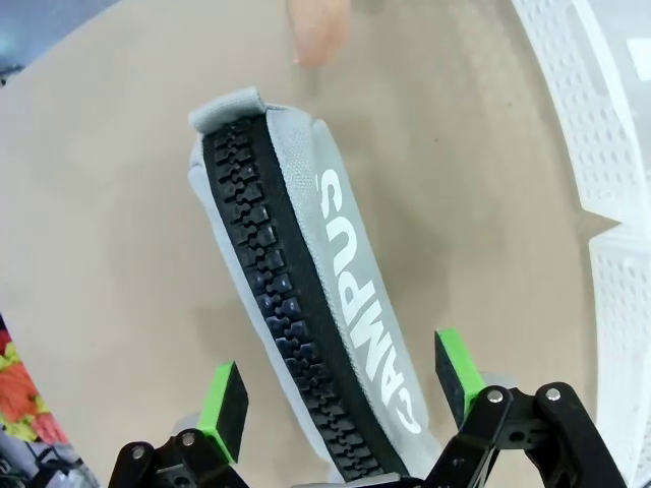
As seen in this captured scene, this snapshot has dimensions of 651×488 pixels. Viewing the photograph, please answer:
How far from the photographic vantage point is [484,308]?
217 mm

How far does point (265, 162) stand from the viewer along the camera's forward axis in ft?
0.396

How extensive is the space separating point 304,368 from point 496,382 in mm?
63

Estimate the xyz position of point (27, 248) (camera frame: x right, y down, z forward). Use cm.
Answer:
(-21.5, -0.1, 20.3)

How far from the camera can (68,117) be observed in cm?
19.0

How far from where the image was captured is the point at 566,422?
0.250 feet

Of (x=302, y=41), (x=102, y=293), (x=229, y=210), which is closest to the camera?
(x=229, y=210)

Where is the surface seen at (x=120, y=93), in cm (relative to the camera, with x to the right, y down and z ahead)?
(-12.8, -9.7, 18.9)

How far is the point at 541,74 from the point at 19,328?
0.420 meters

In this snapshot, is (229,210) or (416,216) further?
(416,216)

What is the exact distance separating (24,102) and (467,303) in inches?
13.25

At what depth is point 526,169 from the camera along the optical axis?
20.3cm

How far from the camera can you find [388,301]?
205mm

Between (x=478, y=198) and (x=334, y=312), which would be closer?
(x=334, y=312)

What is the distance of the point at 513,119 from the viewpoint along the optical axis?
0.648ft

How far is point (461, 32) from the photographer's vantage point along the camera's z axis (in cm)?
18.8

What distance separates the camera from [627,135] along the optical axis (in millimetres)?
131

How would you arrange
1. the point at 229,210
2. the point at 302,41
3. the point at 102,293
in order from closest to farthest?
the point at 229,210 → the point at 302,41 → the point at 102,293

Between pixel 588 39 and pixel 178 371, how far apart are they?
30.4 cm

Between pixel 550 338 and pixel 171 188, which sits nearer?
pixel 171 188

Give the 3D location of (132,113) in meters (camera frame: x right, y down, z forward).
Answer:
(-0.118, -0.082, 0.192)

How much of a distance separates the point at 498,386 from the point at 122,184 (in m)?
0.218

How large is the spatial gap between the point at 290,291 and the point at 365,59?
0.481 ft
